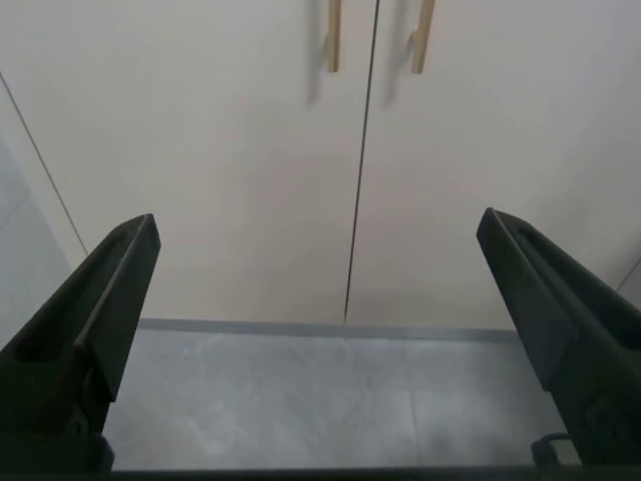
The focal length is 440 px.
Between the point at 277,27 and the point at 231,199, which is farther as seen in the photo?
the point at 231,199

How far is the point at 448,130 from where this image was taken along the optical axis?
0.526 meters

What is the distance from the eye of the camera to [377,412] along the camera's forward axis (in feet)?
2.627

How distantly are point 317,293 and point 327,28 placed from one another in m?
0.419

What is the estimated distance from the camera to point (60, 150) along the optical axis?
0.523 metres

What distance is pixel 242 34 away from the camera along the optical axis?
1.449 ft

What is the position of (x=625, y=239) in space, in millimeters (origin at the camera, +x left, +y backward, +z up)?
(-441, -660, 1)

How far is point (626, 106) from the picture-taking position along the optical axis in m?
0.512

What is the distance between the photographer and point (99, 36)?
0.435 meters

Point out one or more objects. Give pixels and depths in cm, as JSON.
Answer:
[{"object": "closed cabinet doors", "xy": [196, 174], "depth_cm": 55.8}]

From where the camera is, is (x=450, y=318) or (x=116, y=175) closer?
(x=116, y=175)

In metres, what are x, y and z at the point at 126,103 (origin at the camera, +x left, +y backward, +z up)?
(0.223, -0.487, 0.157)

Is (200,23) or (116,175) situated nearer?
(200,23)

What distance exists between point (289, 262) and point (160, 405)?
385 mm

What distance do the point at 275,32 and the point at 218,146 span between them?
15.3 centimetres

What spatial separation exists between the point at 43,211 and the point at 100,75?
0.243 m

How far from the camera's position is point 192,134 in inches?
20.38

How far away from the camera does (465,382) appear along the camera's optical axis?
846 mm
